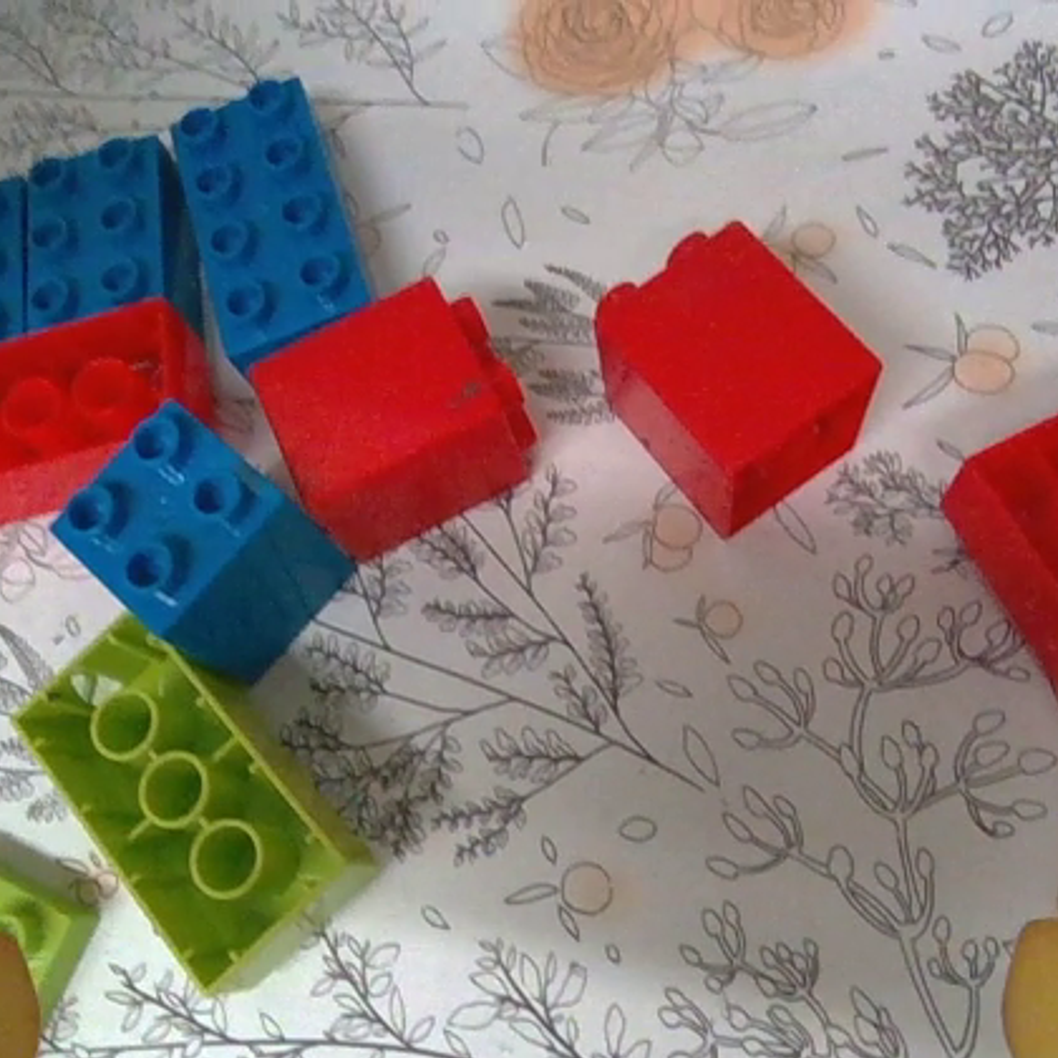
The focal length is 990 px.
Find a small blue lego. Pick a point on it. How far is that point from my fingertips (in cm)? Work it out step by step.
Where the fingertips would meet: at (521, 978), depth ≈ 9.3 cm
Small blue lego: at (285, 270), depth ≈ 20.0 cm
Forward = object depth - fingertip depth = 20.0 - 9.3 = 10.7 cm
Right of the fingertips ≈ -4.7 cm
Down from the fingertips ≈ -10.3 cm
Total distance = √(forward² + right² + down²) = √(10.7² + (-4.7)² + (-10.3)²) = 15.6 cm
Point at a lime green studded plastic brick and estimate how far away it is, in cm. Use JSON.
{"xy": [212, 824], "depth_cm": 16.7}
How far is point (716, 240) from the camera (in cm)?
17.1
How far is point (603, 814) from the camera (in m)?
0.177
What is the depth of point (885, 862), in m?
0.167
